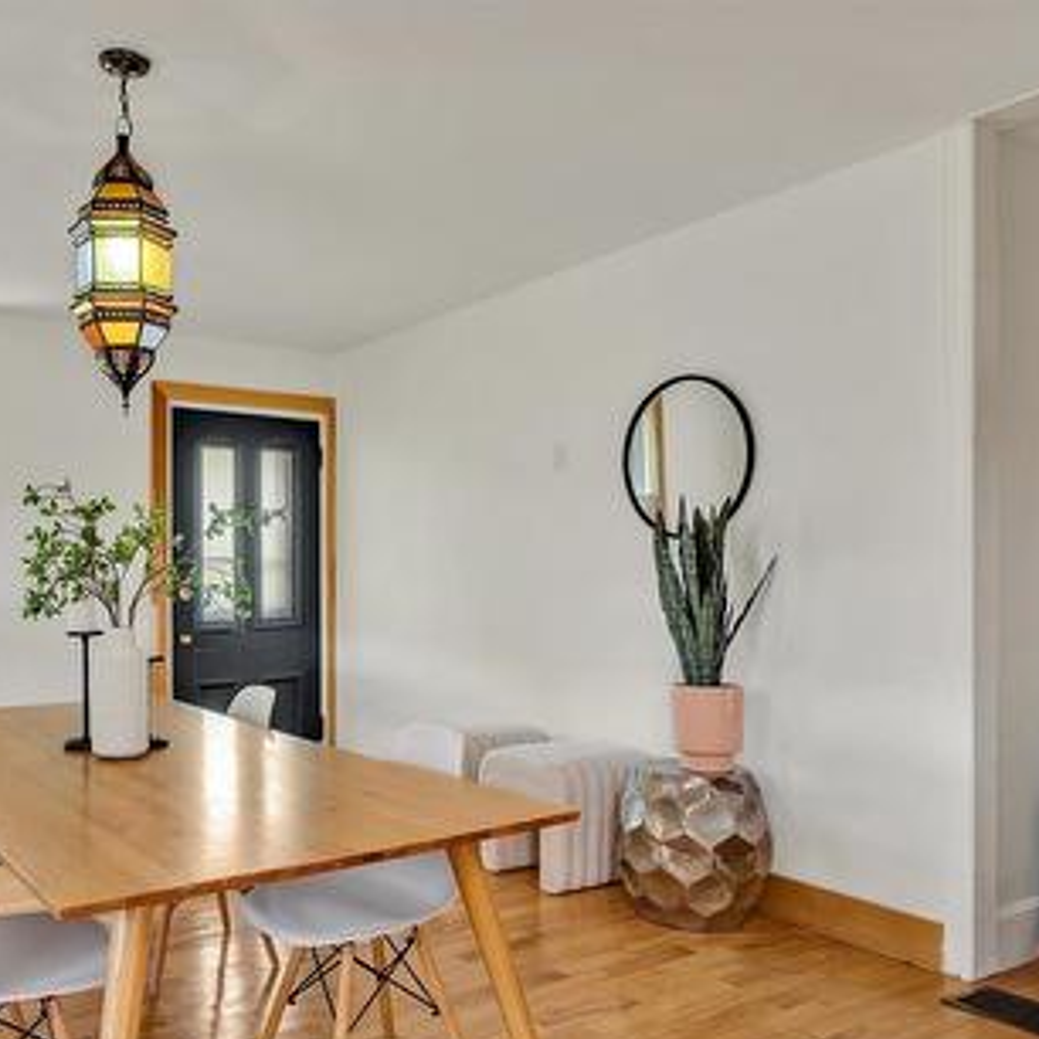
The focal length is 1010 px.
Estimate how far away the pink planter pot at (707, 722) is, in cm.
326.8
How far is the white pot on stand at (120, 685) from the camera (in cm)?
237.3
